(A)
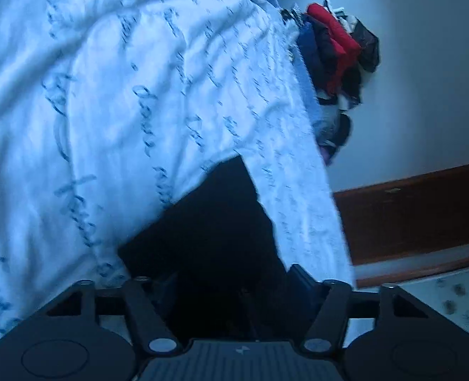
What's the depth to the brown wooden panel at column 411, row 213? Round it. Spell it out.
Two hundred thirty-one centimetres

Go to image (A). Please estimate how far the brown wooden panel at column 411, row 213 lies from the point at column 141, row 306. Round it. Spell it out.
Two hundred ninety-one centimetres

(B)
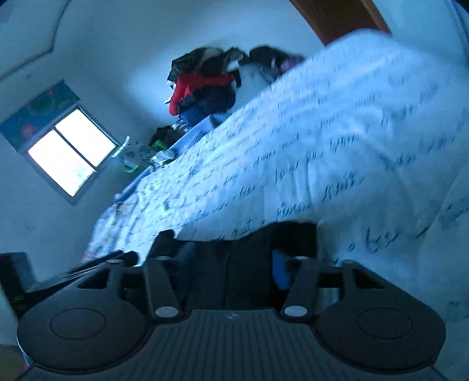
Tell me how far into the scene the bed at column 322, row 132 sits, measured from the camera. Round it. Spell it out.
Twenty-seven centimetres

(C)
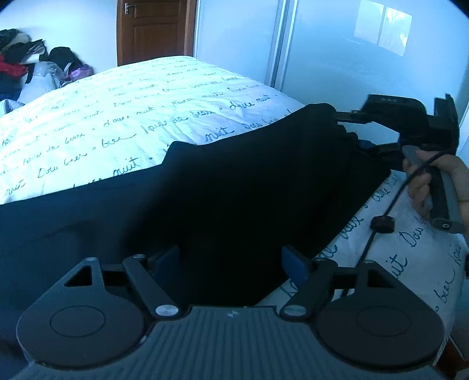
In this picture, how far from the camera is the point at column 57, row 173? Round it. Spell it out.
Twenty centimetres

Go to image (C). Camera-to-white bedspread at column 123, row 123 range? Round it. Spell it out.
Twenty-nine centimetres

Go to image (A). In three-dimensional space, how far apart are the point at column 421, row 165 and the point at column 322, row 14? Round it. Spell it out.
One hundred seventy-five centimetres

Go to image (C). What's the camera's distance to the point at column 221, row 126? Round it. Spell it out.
Twenty-nine centimetres

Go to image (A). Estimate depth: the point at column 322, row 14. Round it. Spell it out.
One hundred seventy centimetres

